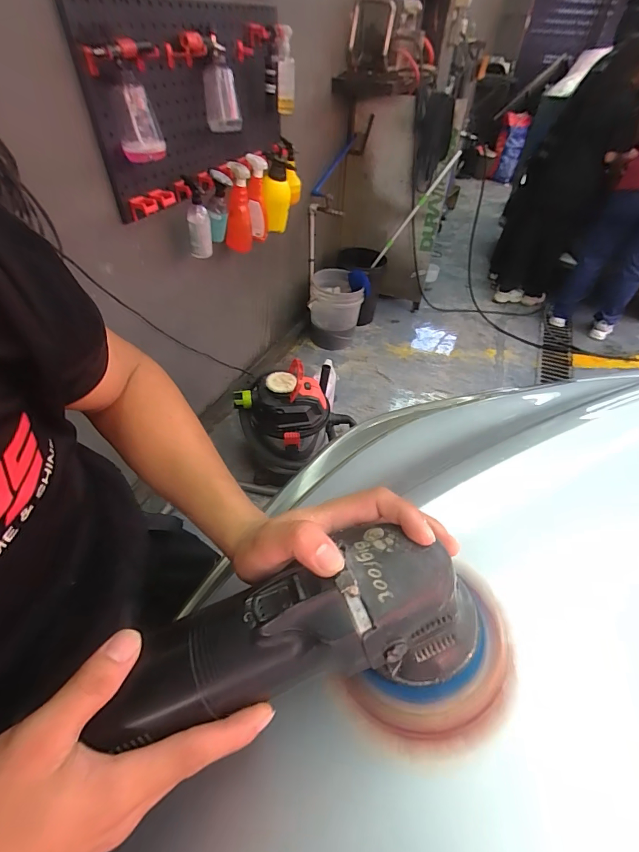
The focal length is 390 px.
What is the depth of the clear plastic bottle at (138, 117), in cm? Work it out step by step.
Edges: (121, 82), (151, 162)
Real size ≈ 21.6 cm
Size in the image = √((151 - 121)² + (162 - 82)²) = 85 px
Depth = focal length · real size / size in the image = 390 · 21.6 / 85 = 99.1 cm
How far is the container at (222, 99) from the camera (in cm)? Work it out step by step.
Edges: (215, 58), (230, 132)
Real size ≈ 23.8 cm
Size in the image = √((230 - 215)² + (132 - 58)²) = 76 px
Depth = focal length · real size / size in the image = 390 · 23.8 / 76 = 122.1 cm
